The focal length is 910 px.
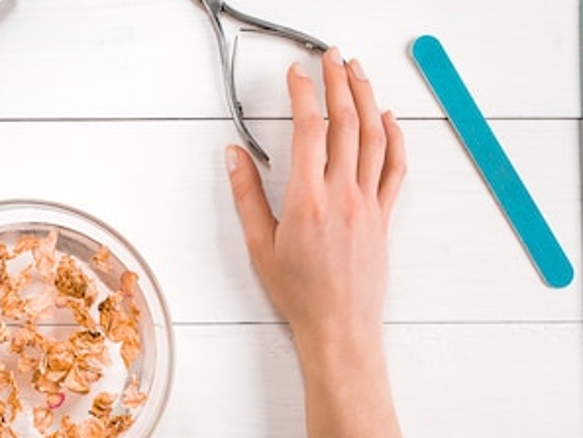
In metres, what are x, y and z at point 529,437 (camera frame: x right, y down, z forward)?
(0.19, 0.17, 0.75)

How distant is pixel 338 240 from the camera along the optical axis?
0.69 m

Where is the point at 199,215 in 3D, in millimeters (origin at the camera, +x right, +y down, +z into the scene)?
(-73, -3, 724)

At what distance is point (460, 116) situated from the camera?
0.75 m

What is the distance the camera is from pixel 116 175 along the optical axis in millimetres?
711

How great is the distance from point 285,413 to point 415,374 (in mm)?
108

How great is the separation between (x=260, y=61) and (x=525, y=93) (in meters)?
0.21

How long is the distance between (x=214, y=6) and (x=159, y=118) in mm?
97

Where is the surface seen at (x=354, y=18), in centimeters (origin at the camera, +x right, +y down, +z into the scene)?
(5, -16, 75)

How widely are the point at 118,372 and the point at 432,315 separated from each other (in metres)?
0.25

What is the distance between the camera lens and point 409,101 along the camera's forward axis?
754 mm

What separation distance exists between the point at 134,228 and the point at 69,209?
0.06 meters

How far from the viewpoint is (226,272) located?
724 mm

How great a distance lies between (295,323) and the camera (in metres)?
0.71

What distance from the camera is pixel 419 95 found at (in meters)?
0.75

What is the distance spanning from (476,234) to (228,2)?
0.89 ft

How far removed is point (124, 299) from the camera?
2.20ft

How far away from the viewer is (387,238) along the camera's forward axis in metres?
0.74
